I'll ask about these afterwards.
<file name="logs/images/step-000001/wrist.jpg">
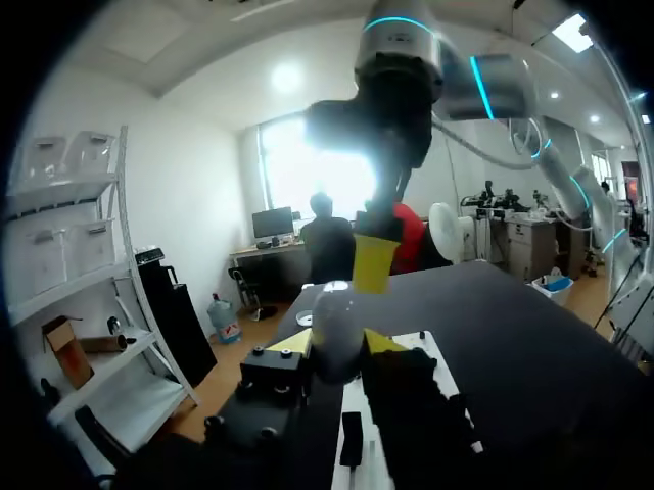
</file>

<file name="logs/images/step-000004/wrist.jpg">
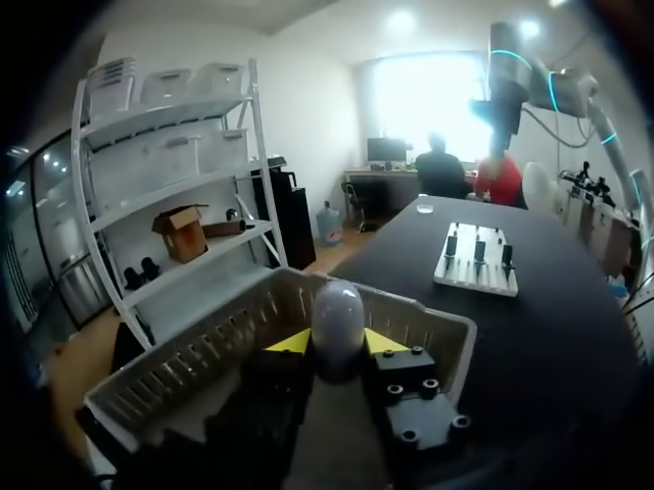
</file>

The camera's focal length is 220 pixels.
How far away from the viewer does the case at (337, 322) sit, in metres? 0.1m
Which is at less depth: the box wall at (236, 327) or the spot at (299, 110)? the box wall at (236, 327)
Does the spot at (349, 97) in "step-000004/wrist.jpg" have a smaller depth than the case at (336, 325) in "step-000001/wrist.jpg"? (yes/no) no
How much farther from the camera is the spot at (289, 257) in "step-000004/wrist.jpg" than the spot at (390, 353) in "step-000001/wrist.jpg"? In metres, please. 1.7m
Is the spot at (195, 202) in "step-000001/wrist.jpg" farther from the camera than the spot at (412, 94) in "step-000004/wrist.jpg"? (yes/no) no
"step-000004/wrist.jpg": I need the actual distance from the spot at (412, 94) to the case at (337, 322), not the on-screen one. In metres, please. 3.3m
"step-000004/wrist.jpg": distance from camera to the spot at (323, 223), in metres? 2.2m
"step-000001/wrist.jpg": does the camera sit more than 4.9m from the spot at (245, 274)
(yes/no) no
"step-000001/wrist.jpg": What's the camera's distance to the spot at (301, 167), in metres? 2.8m
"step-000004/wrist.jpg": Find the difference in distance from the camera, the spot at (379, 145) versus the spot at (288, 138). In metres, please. 0.7m
